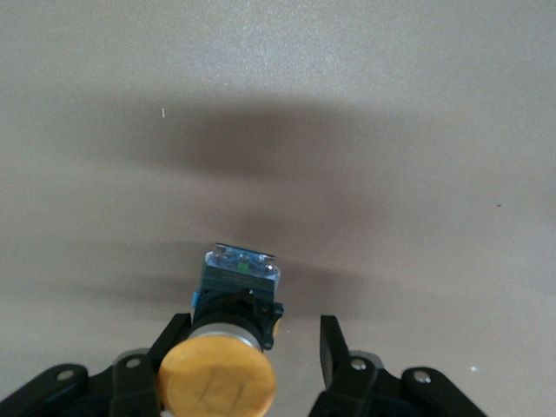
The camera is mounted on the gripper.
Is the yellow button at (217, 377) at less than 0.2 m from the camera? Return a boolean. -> true
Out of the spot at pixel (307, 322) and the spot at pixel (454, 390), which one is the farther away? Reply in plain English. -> Of the pair the spot at pixel (307, 322) and the spot at pixel (454, 390), the one farther out is the spot at pixel (307, 322).
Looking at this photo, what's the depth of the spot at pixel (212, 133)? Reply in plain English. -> The spot at pixel (212, 133) is at a depth of 0.159 m.
